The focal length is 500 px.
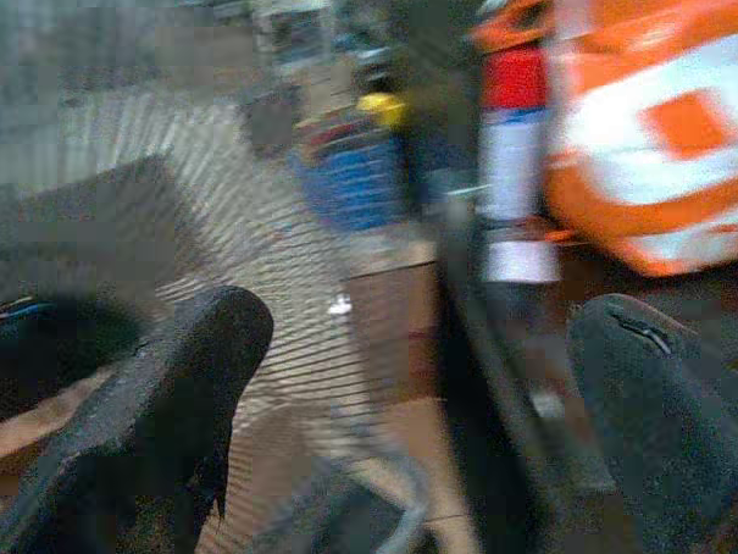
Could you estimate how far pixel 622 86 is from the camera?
1.341ft

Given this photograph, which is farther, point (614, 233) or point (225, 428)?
point (614, 233)

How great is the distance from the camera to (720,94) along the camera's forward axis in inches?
15.70

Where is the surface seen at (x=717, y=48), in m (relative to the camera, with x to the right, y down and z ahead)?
(0.274, -0.180, 0.384)

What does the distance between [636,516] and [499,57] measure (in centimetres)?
48.5

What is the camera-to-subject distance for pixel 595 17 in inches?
15.96

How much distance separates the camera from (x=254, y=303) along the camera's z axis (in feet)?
0.326

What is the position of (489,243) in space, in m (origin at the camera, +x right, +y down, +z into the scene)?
(0.138, -0.038, 0.563)

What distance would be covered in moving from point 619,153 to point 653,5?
0.114 metres

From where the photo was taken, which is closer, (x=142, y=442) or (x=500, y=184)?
(x=142, y=442)

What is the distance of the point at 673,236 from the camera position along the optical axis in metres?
0.454

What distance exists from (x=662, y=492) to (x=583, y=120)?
42.9 centimetres

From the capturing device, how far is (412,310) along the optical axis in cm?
95.7

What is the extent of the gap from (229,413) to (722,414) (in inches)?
2.89

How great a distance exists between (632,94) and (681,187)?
9.5 centimetres

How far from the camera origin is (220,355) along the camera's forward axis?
8.2cm

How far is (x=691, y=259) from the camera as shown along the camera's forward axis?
45.9 cm

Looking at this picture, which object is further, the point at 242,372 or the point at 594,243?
the point at 594,243

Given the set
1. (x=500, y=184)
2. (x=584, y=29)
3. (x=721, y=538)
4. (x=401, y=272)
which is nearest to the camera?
(x=721, y=538)

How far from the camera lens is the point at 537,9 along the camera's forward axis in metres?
0.458

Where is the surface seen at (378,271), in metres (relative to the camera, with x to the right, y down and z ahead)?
(0.018, -0.010, 0.920)

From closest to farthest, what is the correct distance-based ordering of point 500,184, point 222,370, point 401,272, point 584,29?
point 222,370 < point 584,29 < point 500,184 < point 401,272
